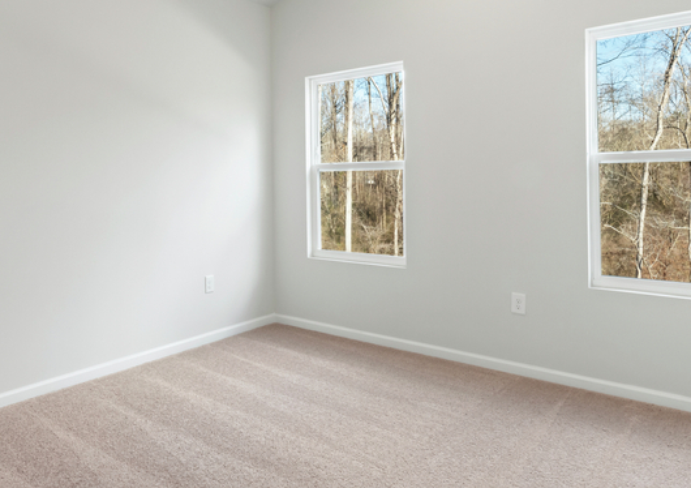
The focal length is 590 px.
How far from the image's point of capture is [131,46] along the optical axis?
340 centimetres

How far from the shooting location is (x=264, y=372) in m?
3.51

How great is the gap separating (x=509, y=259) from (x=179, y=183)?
2.10 m

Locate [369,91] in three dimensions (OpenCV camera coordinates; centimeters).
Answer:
(16, -106, 406)

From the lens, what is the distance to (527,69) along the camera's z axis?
3.33m

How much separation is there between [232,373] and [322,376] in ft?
1.73

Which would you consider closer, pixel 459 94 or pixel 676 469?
pixel 676 469

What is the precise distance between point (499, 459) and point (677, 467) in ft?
2.19

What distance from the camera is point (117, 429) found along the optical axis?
2.70m

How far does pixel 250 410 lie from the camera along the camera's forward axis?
2968 mm

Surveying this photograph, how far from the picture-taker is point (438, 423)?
2.88m

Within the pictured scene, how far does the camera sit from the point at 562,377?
11.2 feet

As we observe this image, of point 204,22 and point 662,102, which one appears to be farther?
point 204,22

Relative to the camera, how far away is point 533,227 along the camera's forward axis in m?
3.40

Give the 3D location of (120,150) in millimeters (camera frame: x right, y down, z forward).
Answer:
(-1349, -559, 3384)

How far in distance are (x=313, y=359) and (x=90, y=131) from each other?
6.32 ft

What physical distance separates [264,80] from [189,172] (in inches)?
41.1

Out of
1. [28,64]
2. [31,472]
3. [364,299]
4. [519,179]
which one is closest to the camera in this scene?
[31,472]

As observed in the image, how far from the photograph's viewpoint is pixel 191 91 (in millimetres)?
3804

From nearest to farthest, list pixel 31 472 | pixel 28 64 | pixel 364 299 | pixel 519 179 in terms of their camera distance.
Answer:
pixel 31 472 → pixel 28 64 → pixel 519 179 → pixel 364 299

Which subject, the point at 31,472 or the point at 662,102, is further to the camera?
the point at 662,102

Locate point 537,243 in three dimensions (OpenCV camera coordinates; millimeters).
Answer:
(1055, -15, 3404)

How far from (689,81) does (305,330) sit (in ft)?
9.29
